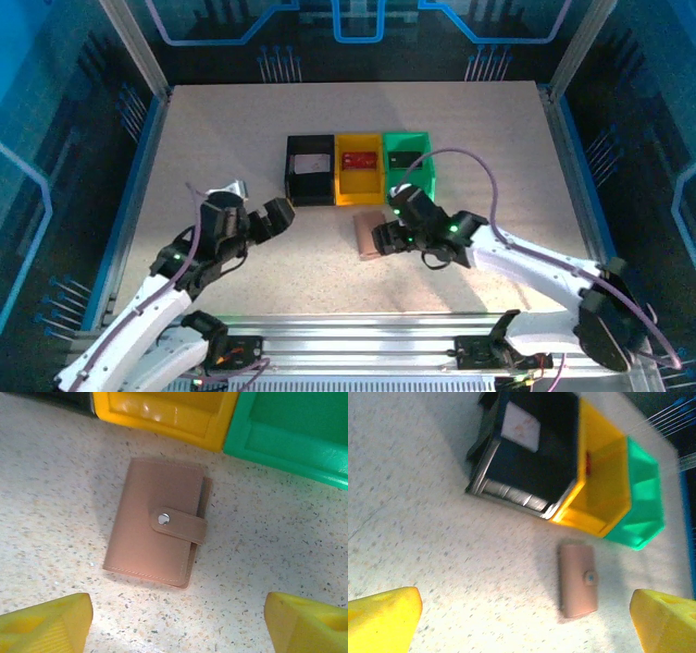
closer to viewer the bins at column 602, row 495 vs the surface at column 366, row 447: surface at column 366, row 447
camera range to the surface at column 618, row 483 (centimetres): 34
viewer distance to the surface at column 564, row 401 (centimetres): 31
